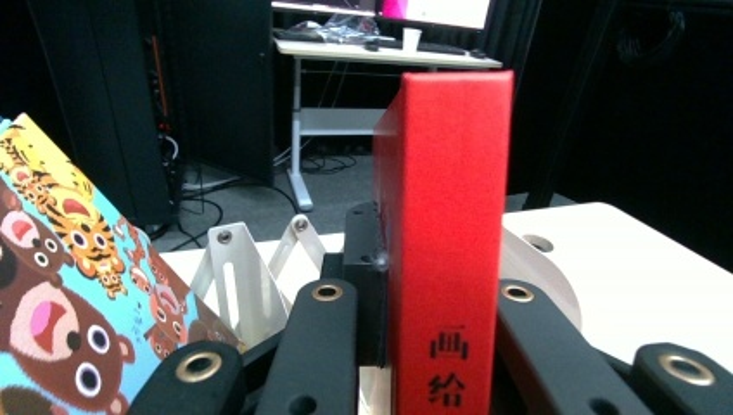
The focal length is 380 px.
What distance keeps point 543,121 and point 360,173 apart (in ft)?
3.496

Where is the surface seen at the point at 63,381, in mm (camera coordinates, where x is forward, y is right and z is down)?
(115, -94, 54)

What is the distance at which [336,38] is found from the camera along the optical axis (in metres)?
1.564

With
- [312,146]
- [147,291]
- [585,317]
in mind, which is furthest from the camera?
[312,146]

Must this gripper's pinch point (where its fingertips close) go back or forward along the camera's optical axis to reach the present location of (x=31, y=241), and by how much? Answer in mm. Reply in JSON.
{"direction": "forward", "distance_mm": 20}

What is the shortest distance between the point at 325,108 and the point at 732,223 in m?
1.757

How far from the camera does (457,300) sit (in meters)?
0.056

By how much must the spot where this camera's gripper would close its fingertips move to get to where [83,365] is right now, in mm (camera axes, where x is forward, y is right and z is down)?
(12, -105, 46)

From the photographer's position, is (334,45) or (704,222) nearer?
(704,222)

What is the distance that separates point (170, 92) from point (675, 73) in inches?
82.65

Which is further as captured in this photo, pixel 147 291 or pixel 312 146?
pixel 312 146

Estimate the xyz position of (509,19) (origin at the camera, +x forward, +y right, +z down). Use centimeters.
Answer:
(237.6, 90.8, -119.8)

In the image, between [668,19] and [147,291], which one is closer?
[147,291]

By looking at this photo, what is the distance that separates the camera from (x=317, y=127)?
2.058m

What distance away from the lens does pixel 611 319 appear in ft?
1.441

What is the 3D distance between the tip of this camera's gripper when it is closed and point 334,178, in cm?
210.7

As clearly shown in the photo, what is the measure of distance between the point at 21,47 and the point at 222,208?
0.920 meters

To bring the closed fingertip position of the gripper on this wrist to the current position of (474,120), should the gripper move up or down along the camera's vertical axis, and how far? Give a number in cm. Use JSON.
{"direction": "up", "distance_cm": 1.9}

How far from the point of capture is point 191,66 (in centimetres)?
173.7

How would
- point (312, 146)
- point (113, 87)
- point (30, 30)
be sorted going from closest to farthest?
point (30, 30), point (113, 87), point (312, 146)

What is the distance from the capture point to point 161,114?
1.697 metres

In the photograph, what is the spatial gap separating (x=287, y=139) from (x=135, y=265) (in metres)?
2.106

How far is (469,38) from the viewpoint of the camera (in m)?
2.328

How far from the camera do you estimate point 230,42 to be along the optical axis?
1.568 m

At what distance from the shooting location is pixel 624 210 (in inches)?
59.18

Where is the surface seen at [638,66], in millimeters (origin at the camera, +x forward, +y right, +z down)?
(1407, 1030, -534)

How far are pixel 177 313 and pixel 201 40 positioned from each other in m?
1.760
